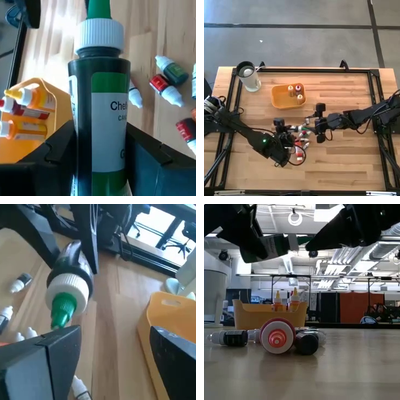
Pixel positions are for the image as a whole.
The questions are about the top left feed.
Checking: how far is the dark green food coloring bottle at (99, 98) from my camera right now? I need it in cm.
8.0
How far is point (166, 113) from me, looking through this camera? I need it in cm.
22.8
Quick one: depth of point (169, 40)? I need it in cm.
24.6
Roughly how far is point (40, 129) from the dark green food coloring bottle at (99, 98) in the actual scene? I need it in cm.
30.0
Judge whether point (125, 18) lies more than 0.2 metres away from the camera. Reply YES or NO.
YES
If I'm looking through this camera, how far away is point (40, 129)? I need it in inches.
13.7
